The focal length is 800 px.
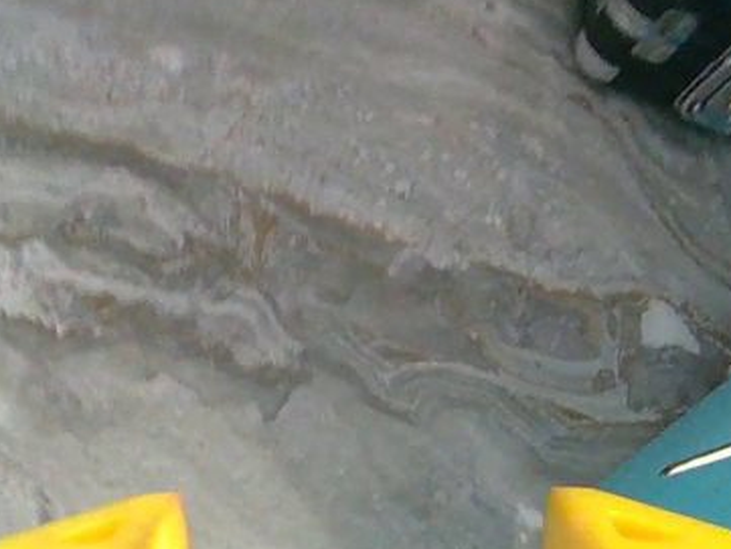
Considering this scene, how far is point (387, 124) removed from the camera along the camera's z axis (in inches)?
10.22

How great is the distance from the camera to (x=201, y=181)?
0.746 ft

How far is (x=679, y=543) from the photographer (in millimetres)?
76

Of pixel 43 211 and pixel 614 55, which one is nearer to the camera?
pixel 43 211

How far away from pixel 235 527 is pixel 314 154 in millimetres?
113

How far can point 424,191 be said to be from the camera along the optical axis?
0.252 m

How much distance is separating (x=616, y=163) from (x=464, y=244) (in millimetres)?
78

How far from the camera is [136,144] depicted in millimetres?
226

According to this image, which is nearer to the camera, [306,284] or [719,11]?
[306,284]

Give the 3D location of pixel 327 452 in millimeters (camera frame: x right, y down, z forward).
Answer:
(-10, 45, 204)

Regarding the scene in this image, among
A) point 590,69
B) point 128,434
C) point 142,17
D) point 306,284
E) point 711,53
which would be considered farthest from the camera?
point 590,69

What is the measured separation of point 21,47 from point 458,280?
147mm

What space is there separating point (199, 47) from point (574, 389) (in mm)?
156

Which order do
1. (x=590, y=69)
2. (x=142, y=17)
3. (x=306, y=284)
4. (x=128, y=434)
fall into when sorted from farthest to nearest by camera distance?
(x=590, y=69)
(x=142, y=17)
(x=306, y=284)
(x=128, y=434)

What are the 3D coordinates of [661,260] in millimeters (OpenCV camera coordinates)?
(100, -5, 272)

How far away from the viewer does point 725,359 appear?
261mm

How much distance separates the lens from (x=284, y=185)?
23.6cm

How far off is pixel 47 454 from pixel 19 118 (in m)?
0.095

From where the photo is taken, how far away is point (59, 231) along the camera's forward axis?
206 millimetres

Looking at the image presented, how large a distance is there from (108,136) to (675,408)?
187 mm

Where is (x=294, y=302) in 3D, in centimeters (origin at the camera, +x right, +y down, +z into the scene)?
(-2.0, 0.8, 22.0)

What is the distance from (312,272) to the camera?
0.741 feet

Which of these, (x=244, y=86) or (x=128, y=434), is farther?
(x=244, y=86)
